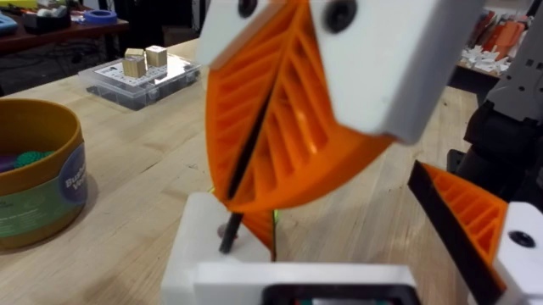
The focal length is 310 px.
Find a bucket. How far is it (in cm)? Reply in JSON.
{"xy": [38, 182], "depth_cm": 26.4}
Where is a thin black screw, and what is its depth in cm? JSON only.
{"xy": [231, 232], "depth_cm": 14.7}
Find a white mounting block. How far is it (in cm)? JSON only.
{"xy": [204, 246], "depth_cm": 13.3}
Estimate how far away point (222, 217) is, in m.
0.17
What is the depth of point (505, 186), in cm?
41.7
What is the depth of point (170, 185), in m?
0.39
